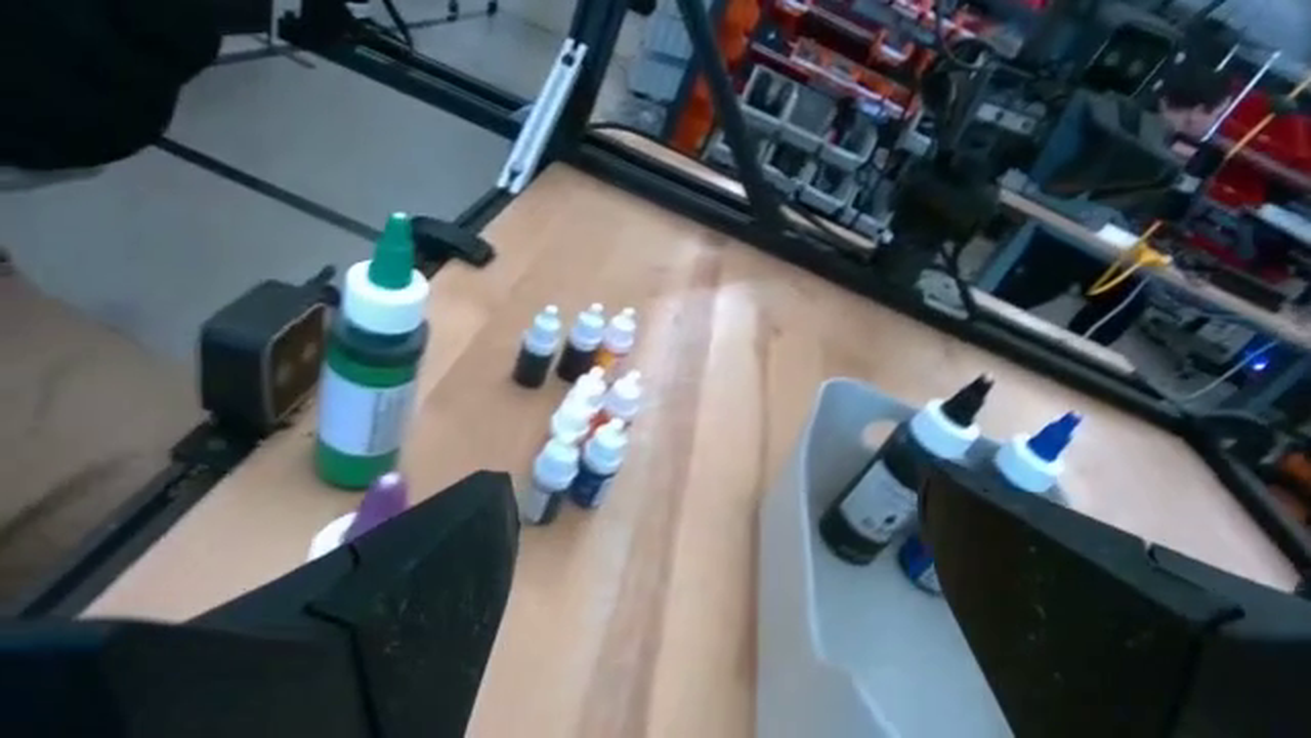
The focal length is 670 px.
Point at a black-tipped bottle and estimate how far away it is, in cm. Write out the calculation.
Position in the image: (867, 515)
Edge pixels: (836, 554), (988, 377)
Apparent size = sqrt((988 - 836)^2 + (554 - 377)^2) = 233 px
Physical size: about 11.8 cm
Distance = focal length * physical size / apparent size = 670 * 11.8 / 233 = 33.9 cm
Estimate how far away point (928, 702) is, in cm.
30.1
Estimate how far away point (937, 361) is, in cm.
61.0
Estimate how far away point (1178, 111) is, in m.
0.411
